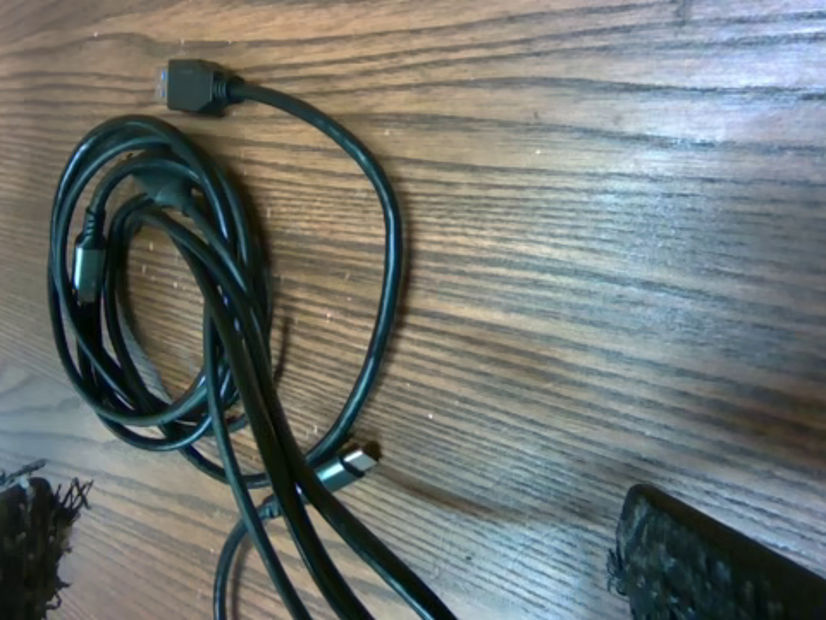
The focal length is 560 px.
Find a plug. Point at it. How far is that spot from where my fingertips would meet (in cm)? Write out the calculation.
Where the fingertips would meet: at (348, 512), depth ≈ 9.5 cm
Plug: at (195, 83), depth ≈ 17.7 cm
Ahead = object depth - fingertip depth = 17.7 - 9.5 = 8.2 cm
Right of the fingertips ≈ -4.9 cm
Down from the fingertips ≈ -10.6 cm
Straight-line distance = √(ahead² + right² + down²) = √(8.2² + (-4.9)² + (-10.6)²) = 14.3 cm
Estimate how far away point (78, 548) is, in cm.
28.8
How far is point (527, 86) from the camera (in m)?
0.125
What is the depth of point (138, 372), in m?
0.232
